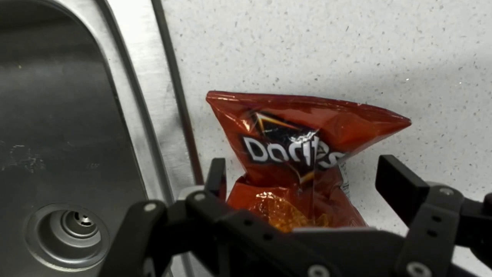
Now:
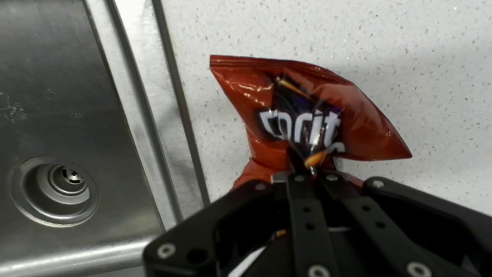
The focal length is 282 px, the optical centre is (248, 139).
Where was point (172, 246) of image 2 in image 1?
on the gripper
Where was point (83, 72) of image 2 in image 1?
[101, 126]
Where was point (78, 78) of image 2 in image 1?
[96, 131]
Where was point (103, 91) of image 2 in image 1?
[119, 143]
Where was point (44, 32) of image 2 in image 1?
[66, 91]
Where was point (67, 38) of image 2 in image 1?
[87, 96]
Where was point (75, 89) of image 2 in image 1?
[93, 141]
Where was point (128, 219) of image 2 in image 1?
hidden
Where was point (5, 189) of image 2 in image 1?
[20, 235]
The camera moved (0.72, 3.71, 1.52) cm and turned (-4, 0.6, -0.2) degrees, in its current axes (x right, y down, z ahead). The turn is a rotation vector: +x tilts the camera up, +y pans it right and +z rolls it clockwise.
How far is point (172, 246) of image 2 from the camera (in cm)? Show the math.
In image 1: it moves with the camera, so can't triangulate
Estimated depth ~ 8.8 cm
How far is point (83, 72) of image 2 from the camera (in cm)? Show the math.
In image 1: (101, 126)
Lens distortion: small
With the camera's turn undone = (101, 126) rotated by (4, -0.6, 0.2) degrees = (96, 106)
Parallax in y = 106 - 72 = 34 px
Pixels from centre = 106 - 139 = -33 px
Depth = (focal length * move down - pixels from centre * move ahead) / parallax = (282 * 3.71 - (-33) * 1.52) / 34 = (1046.22 - (-50.16)) / 34 = 1096.38 / 34 = 32.2 cm
